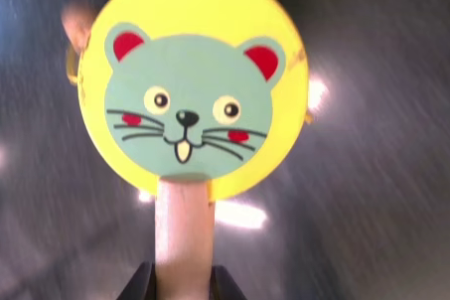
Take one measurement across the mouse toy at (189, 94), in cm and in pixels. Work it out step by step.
Actual size ≈ 5.4 cm
Edge pixels: (78, 94), (307, 94)
Size in the image = 307 - 78 = 229 px
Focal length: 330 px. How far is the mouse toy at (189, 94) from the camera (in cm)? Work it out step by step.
Distance = focal length * actual size / size in the image = 330 * 5.4 / 229 = 7.8 cm
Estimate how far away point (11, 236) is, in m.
0.205
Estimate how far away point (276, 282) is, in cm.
19.7
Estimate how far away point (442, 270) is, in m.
0.172
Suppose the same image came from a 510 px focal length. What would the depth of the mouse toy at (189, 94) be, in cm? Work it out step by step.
Distance = focal length * actual size / size in the image = 510 * 5.4 / 229 = 12.0 cm
